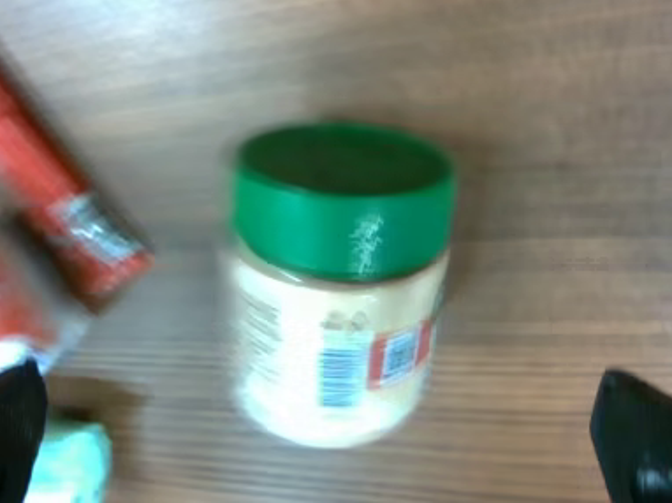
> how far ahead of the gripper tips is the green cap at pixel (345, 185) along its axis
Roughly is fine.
around 6 centimeters
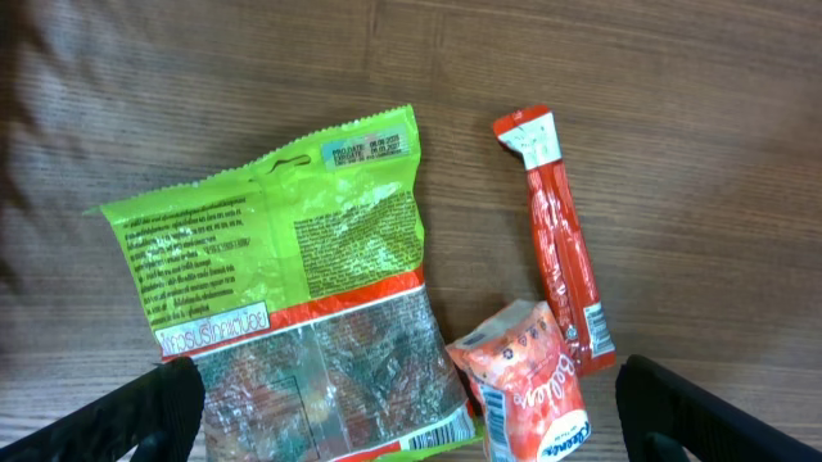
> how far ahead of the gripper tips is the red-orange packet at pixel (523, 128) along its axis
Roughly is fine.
around 15 centimeters
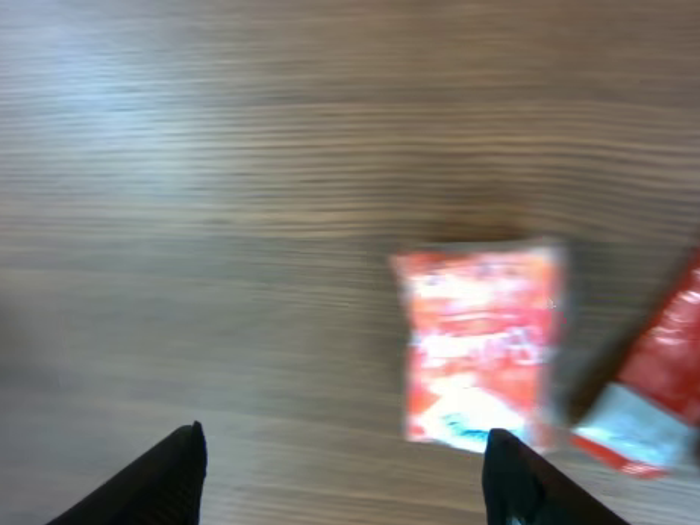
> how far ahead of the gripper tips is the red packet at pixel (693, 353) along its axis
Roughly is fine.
around 8 centimeters
